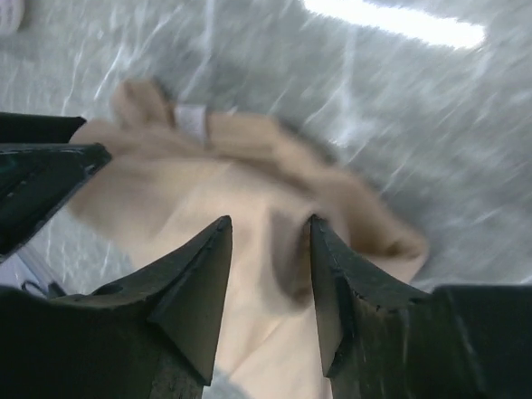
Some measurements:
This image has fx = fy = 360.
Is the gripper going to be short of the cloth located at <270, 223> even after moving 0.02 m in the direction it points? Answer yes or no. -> No.
